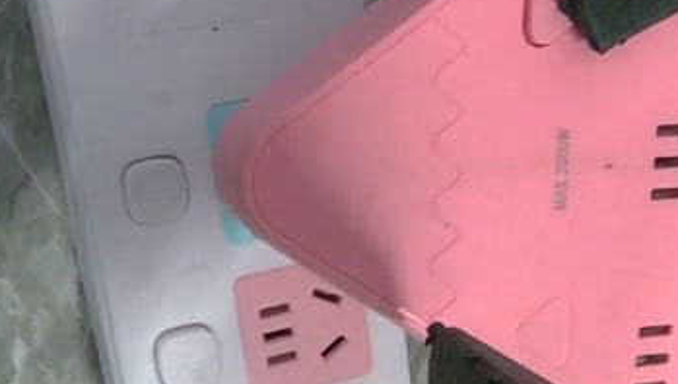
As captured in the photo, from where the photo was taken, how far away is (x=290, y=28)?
0.202 meters

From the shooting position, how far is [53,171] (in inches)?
8.32

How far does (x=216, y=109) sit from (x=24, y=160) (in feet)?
0.178

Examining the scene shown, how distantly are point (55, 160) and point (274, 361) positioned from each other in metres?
0.077

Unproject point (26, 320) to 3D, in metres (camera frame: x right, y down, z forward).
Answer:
(-0.083, 0.034, 0.212)

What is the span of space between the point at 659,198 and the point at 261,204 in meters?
0.081

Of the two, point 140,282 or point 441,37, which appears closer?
point 441,37

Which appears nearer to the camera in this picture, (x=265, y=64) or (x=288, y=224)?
(x=288, y=224)

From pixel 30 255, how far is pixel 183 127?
57 millimetres

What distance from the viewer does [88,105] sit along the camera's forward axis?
18.4 cm

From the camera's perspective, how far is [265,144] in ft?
0.488

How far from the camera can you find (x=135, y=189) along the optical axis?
0.190 m

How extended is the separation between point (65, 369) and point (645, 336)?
0.467 ft

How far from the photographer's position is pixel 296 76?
6.18 inches

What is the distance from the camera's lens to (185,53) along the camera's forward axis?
192mm

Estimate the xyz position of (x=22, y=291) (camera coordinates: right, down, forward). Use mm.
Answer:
(-83, 26, 211)

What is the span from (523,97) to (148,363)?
0.340 feet

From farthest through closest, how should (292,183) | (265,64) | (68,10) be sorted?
(265,64) > (68,10) > (292,183)

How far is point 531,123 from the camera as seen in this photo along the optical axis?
164 mm

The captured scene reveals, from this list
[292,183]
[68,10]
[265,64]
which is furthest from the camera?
[265,64]

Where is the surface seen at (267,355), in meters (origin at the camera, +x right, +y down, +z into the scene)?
(-0.018, 0.041, 0.208)

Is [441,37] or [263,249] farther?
[263,249]

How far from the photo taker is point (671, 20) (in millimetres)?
169
